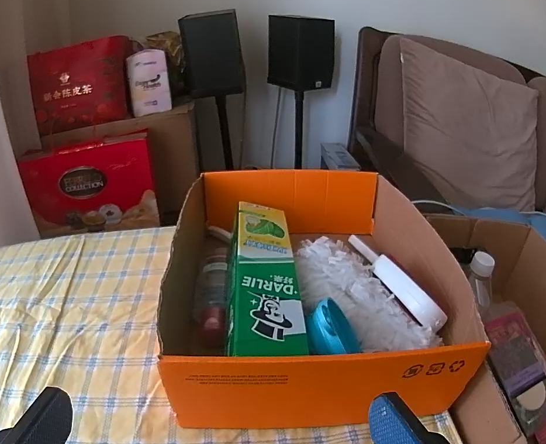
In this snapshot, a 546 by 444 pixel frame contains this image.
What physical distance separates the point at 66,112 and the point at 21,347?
61.1cm

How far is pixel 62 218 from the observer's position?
76.1cm

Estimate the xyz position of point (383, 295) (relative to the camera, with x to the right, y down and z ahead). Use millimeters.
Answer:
(104, 65, 321)

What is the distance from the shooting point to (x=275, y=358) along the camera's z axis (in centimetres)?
20.8

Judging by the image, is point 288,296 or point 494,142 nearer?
point 288,296

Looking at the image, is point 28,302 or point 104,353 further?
point 28,302

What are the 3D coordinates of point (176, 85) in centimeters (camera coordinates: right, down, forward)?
(-24.8, -38.3, 91.8)

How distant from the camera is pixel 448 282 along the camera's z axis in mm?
314

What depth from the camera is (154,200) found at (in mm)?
798

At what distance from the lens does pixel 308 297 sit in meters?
0.335

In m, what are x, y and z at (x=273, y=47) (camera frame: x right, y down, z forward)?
(0.017, -0.518, 0.981)

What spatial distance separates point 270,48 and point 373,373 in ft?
3.244

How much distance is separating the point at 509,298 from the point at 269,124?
0.914 m

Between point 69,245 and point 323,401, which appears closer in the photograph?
point 323,401

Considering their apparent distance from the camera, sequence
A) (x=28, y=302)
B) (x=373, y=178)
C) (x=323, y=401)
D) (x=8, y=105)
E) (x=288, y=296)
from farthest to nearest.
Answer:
(x=8, y=105)
(x=373, y=178)
(x=28, y=302)
(x=288, y=296)
(x=323, y=401)

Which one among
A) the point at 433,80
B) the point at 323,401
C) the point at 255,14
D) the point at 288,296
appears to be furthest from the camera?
the point at 255,14

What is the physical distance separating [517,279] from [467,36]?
104.4cm

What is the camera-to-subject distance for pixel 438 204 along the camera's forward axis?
66.4cm

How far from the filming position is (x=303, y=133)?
1.250 meters

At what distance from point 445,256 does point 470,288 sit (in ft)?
0.181

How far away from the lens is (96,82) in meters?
0.712

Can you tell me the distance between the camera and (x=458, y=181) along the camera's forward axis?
92.3 cm

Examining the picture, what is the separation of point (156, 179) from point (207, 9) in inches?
23.21
